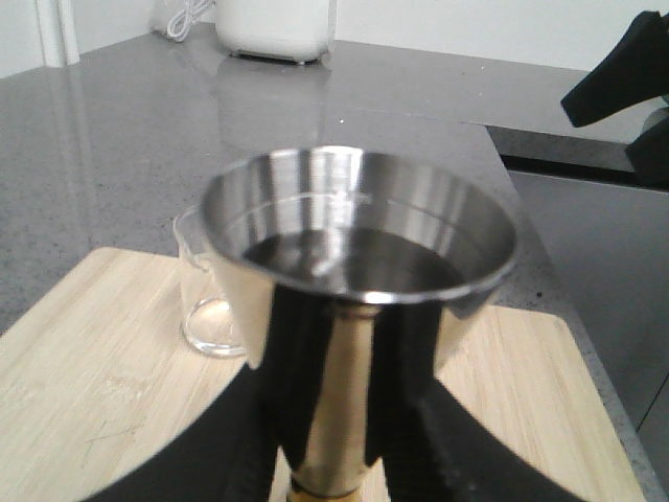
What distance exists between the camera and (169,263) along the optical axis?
0.296 m

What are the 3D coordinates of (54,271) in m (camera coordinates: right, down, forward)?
(-0.165, 0.024, 0.306)

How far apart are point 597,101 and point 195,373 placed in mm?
281

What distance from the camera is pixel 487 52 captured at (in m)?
1.171

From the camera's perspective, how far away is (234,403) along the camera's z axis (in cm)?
7.9

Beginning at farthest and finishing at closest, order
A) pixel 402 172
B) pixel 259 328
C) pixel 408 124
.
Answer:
pixel 408 124 > pixel 402 172 > pixel 259 328

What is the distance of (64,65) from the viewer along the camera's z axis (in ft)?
2.348

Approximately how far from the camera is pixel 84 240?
0.339 metres

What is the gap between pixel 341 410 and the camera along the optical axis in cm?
7.4

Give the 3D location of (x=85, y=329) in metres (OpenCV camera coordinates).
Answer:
(-0.115, 0.046, 0.240)

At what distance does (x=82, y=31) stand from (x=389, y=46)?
0.650 m

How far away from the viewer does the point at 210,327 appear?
0.247 m

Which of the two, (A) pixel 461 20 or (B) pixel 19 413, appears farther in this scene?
(A) pixel 461 20

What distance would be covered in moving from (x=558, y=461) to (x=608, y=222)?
2.090ft

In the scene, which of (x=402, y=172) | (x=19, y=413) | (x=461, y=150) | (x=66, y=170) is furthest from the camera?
(x=461, y=150)

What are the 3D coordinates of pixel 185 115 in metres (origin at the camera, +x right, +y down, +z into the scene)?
(-0.170, -0.130, 0.589)

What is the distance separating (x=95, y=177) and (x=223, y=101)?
0.261 meters

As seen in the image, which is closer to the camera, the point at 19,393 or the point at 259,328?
the point at 259,328

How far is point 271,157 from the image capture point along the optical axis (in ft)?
0.298

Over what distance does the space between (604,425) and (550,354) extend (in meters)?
0.045

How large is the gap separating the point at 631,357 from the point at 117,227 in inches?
33.89

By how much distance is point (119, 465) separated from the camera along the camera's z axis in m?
0.182

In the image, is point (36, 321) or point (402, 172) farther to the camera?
point (36, 321)
